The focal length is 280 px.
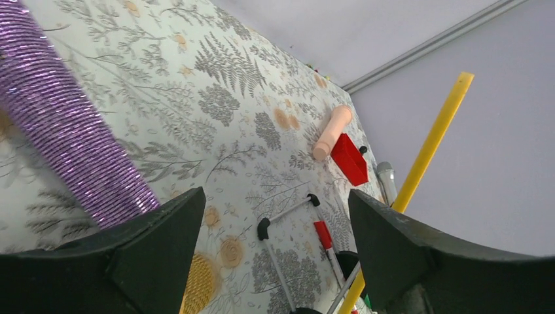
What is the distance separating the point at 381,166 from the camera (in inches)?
31.42

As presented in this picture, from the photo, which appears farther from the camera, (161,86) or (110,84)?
(161,86)

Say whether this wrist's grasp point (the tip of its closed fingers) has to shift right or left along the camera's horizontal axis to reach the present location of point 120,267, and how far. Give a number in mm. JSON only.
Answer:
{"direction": "left", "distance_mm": 39}

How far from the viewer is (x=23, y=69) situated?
0.15 m

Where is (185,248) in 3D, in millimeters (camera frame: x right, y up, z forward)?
(-40, -38, 120)

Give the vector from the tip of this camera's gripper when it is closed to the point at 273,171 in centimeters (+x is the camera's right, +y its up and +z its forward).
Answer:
(-0.5, 0.3, 23.2)

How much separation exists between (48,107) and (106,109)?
6.7 centimetres

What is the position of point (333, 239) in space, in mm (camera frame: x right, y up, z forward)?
(86, -125, 445)

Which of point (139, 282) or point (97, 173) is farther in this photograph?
point (97, 173)

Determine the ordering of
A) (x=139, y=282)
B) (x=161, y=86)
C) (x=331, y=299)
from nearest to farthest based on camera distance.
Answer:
(x=139, y=282), (x=161, y=86), (x=331, y=299)

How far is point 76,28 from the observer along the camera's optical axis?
8.88 inches

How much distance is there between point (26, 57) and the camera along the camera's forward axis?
0.497ft

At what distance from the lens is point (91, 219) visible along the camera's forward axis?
0.18 metres

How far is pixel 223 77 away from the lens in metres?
0.37

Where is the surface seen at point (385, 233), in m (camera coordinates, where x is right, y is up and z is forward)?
(0.037, -0.026, 0.098)

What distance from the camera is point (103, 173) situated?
0.17 m

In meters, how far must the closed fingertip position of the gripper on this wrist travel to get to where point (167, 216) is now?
0.06

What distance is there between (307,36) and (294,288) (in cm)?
50.9

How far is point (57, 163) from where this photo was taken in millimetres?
159

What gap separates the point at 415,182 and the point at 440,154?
0.76m

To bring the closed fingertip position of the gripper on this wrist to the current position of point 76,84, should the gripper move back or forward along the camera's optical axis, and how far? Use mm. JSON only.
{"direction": "forward", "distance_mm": 19}

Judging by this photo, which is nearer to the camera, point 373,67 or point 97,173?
point 97,173

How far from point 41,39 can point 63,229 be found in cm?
11.2

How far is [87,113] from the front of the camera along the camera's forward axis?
16.7 cm

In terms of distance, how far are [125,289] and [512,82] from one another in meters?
0.93

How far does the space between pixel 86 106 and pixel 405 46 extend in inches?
32.76

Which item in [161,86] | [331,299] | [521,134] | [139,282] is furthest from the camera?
[521,134]
